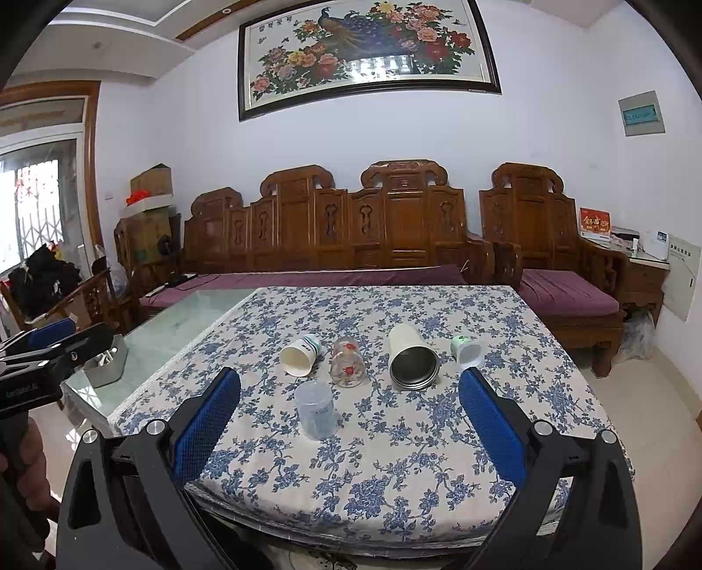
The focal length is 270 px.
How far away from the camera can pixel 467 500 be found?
0.794 feet

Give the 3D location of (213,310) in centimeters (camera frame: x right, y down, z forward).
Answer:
(-49.8, 5.4, 90.7)

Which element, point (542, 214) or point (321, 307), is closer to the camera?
point (321, 307)

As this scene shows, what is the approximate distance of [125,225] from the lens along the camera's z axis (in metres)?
1.510

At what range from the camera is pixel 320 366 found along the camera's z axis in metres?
0.560

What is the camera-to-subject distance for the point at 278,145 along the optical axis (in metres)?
1.612

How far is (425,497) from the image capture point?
0.854ft

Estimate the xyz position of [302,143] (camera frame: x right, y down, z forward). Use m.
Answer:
(-0.314, -1.009, 1.575)

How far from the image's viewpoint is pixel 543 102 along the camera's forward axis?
3.523ft

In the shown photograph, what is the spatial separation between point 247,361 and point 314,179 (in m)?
1.365

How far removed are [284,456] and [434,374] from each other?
29.1 cm

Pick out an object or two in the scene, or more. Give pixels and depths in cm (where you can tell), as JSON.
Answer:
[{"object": "small green-and-white cup", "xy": [467, 351], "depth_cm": 48.6}, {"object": "flower-printed glass", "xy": [348, 362]}, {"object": "white paper cup", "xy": [299, 356], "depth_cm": 52.1}, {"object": "clear plastic cup", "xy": [316, 410]}, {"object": "tabletop", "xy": [439, 482], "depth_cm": 27.8}]

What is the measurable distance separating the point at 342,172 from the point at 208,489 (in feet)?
5.575

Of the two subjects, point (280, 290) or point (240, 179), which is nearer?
point (280, 290)

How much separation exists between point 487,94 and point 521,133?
328mm

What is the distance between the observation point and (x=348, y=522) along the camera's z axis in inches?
9.68

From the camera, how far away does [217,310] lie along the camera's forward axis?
0.911m

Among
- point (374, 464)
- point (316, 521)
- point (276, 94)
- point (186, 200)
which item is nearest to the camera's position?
point (316, 521)
